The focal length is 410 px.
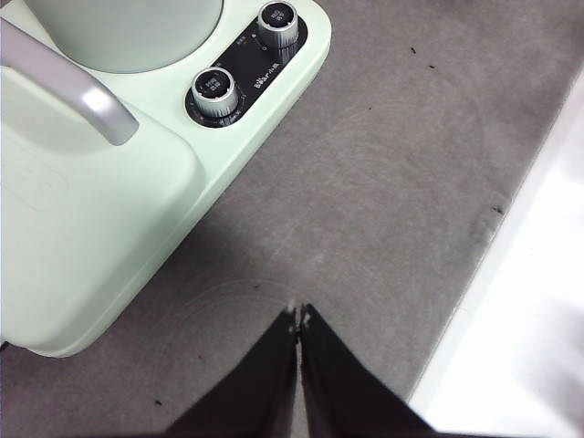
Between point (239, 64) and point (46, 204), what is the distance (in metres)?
0.18

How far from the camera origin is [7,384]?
1.050 ft

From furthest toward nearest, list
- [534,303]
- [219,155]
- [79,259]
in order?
[534,303], [219,155], [79,259]

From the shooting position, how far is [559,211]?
367 millimetres

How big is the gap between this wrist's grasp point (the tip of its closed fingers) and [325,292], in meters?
0.22

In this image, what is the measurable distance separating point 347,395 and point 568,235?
36.1 cm

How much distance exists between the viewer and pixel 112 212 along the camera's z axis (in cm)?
27.1

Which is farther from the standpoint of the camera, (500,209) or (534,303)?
(500,209)

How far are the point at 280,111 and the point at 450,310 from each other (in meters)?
0.21

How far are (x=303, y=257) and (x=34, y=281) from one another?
0.19 metres

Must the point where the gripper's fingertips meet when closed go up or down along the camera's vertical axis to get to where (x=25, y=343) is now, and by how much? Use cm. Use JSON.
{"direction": "down", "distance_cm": 4.5}

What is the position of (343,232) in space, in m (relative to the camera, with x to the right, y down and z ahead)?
(0.039, 0.011, 0.360)

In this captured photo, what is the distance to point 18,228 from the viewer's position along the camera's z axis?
268mm

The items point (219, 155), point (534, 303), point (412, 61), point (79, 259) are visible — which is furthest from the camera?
point (412, 61)

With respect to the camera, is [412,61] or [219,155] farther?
[412,61]

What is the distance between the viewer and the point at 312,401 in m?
0.10

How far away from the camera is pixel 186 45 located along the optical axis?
33.5 cm

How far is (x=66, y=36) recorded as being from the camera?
306 millimetres

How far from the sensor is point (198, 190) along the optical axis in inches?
11.43

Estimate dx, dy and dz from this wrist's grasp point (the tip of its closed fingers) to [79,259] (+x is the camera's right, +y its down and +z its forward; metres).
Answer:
(-0.139, -0.004, 0.139)

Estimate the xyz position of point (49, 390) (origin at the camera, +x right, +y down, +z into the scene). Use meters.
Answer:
(-0.191, 0.131, 0.319)

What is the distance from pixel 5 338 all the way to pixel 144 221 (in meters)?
0.11

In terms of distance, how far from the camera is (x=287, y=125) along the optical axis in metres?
0.39

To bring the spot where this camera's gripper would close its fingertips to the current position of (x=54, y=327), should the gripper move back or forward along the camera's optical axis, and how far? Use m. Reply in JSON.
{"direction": "forward", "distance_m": 0.128}

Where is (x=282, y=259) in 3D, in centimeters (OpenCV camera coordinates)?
(-1.4, 3.4, 35.1)
